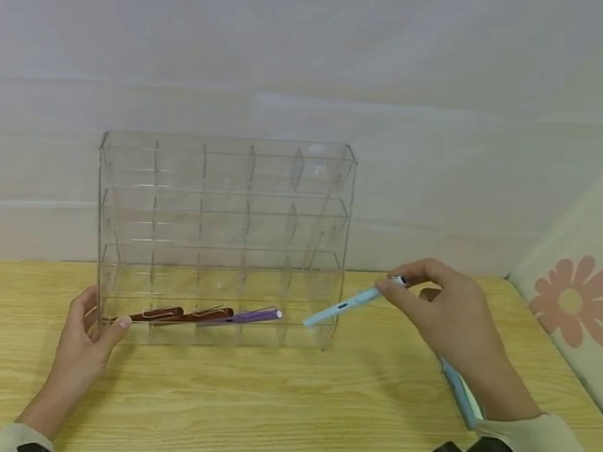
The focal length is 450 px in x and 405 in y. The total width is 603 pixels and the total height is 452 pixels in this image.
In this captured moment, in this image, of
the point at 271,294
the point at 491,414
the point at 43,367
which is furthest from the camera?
the point at 271,294

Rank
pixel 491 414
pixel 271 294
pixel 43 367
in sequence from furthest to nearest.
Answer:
pixel 271 294 → pixel 43 367 → pixel 491 414

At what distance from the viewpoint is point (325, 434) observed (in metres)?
0.540

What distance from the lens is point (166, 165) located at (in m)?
0.537

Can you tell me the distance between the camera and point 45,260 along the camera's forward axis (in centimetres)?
64.4

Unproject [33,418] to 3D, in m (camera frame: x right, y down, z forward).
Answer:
(-0.259, 0.209, 0.395)

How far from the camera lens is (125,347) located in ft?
1.845

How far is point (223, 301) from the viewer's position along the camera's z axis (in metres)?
0.656

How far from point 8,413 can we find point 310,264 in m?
0.460

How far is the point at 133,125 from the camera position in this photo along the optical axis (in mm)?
498

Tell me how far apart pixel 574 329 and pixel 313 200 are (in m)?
0.431

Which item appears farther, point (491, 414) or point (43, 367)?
point (43, 367)

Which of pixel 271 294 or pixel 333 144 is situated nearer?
pixel 333 144

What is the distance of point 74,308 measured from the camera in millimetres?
498

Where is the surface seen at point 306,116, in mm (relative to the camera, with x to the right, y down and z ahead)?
(5, -144, 543)

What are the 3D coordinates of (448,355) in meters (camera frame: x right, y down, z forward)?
(0.129, 0.128, 0.430)

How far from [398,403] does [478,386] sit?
0.216m

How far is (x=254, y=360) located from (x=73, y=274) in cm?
31.4

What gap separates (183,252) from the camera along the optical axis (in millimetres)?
653

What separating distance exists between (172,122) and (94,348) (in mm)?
301

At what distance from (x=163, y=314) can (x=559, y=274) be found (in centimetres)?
60.4

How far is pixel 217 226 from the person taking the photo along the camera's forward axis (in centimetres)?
65.4
